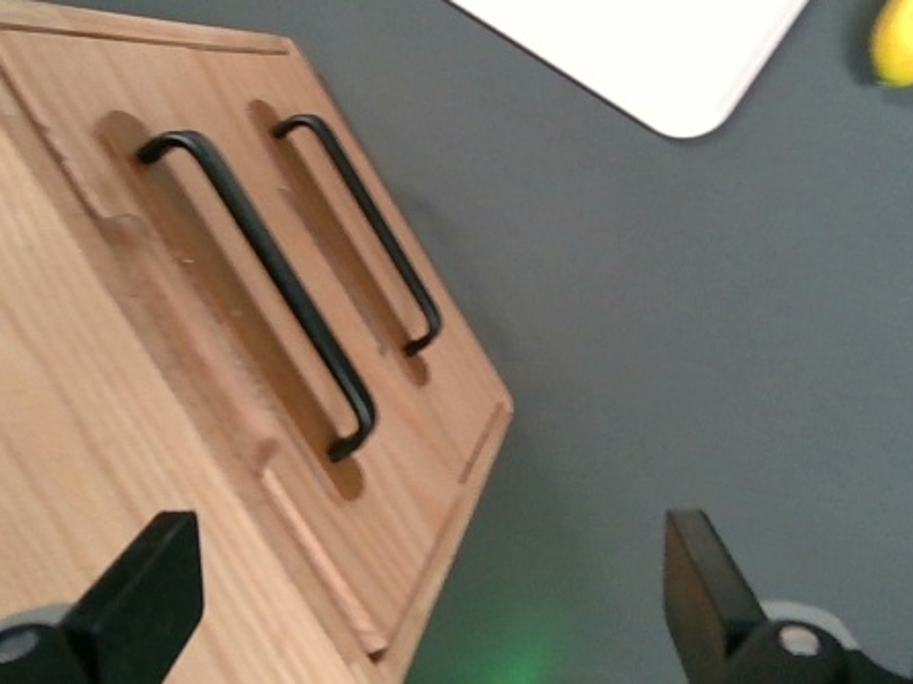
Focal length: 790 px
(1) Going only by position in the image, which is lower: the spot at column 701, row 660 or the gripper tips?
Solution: the spot at column 701, row 660
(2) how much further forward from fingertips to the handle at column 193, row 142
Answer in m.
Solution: about 0.199 metres
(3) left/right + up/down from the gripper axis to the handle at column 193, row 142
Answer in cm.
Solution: 11.4 centimetres left, 7.7 centimetres up
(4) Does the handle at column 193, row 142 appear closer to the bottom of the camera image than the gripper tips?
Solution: no
